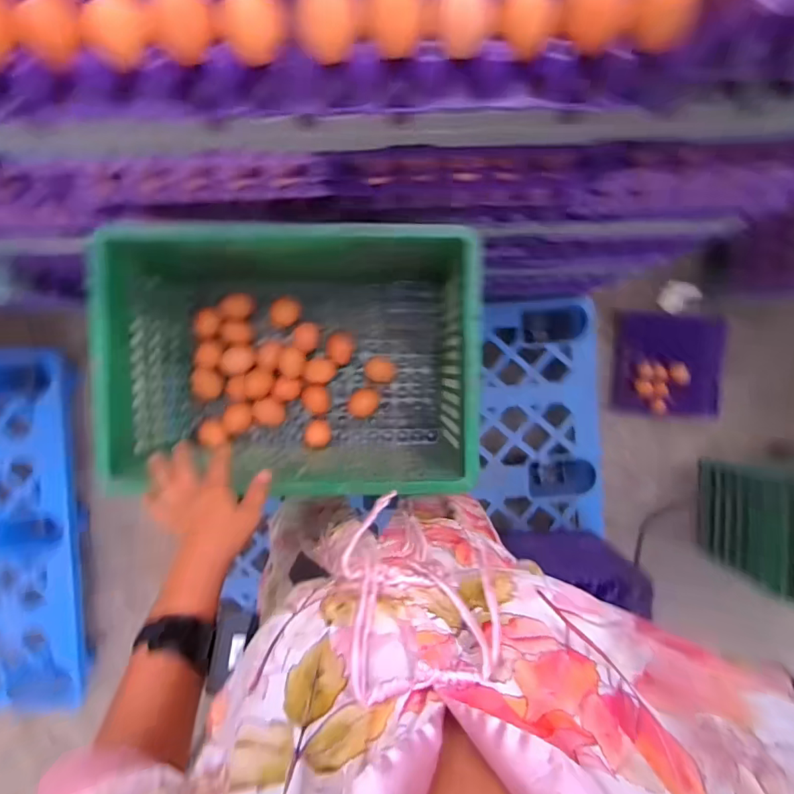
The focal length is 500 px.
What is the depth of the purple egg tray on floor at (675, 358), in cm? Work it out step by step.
Edges: (611, 364), (722, 364)
Physical size ≈ 31.8 cm
Size in pixels = 722 - 611 = 111 px
Distance = focal length · physical size / size in pixels = 500 · 31.8 / 111 = 143.2 cm
